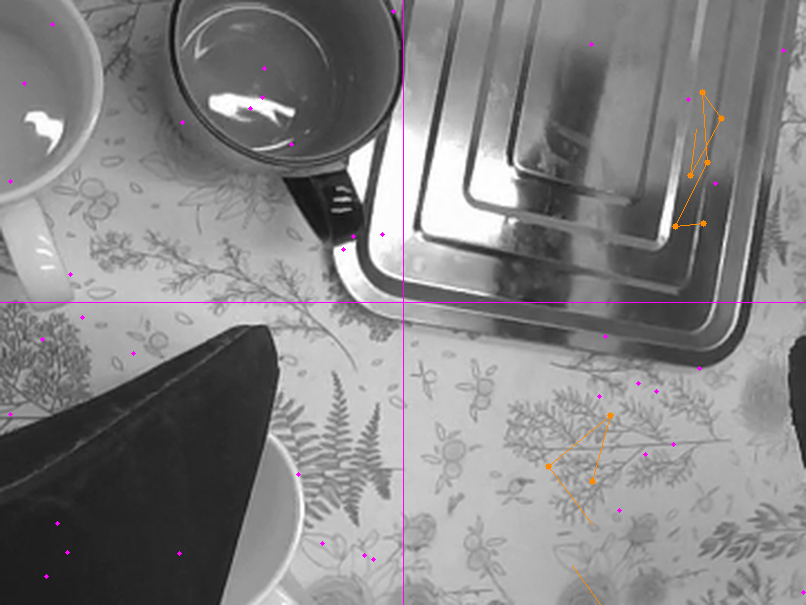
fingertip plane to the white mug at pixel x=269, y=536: 4.7 centimeters
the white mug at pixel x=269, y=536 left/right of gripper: Left
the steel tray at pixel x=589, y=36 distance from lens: 49.2 centimeters
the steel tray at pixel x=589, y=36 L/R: Right
